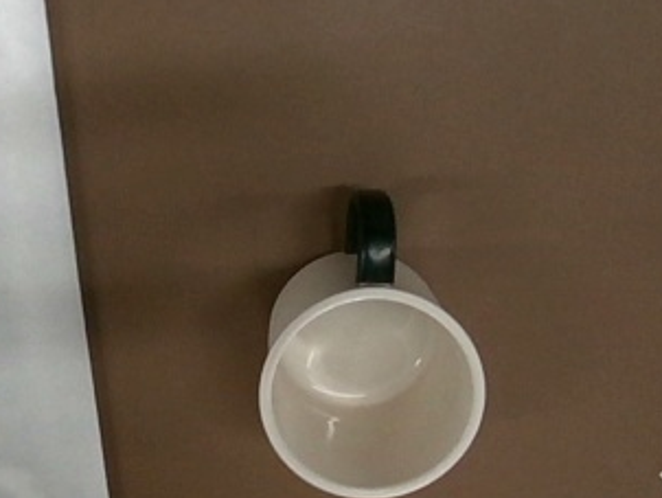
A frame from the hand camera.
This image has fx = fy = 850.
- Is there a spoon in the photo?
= No
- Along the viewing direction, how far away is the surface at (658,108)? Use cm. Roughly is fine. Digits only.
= 43
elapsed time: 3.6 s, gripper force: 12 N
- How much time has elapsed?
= The elapsed time is 3.6 s.
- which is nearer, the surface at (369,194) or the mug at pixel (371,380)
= surface at (369,194)
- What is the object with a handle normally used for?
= Holding drinks
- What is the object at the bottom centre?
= A mug
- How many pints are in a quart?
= There are 2 pints in a quart.
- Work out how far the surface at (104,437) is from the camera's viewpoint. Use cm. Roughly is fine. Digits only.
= 45
